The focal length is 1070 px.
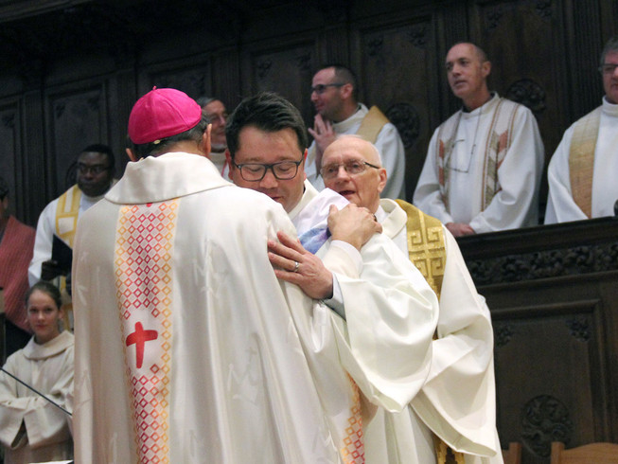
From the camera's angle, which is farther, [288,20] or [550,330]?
[288,20]

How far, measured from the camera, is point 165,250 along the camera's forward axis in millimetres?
3061

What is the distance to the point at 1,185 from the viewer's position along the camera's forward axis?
9.01 m

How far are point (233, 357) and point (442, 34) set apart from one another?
6.18 metres

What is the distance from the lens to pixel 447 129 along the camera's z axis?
807 centimetres

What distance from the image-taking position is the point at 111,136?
991cm

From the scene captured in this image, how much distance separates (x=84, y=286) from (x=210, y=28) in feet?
22.1

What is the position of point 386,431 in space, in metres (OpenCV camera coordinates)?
(0.27, 0.69, 3.69)

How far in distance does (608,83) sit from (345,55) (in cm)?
250

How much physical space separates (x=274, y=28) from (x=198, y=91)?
0.88m

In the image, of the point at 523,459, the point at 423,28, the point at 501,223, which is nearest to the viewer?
the point at 523,459

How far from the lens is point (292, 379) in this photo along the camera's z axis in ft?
9.74

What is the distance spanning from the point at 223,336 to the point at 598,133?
5.00 m

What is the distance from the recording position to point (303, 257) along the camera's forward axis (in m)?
3.08

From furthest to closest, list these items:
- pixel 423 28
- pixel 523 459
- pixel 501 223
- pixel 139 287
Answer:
pixel 423 28 > pixel 501 223 > pixel 523 459 > pixel 139 287

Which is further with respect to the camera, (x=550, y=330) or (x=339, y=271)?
(x=550, y=330)

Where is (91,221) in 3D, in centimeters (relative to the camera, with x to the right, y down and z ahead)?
(-65, -3, 322)

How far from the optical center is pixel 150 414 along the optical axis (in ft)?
9.75

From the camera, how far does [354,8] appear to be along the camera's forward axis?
29.9 ft

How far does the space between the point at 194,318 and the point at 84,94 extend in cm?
753

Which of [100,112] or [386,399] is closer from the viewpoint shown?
[386,399]

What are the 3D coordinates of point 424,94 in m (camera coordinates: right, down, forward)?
(0.95, -1.13, 8.79)

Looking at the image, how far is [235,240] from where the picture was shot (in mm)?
2998
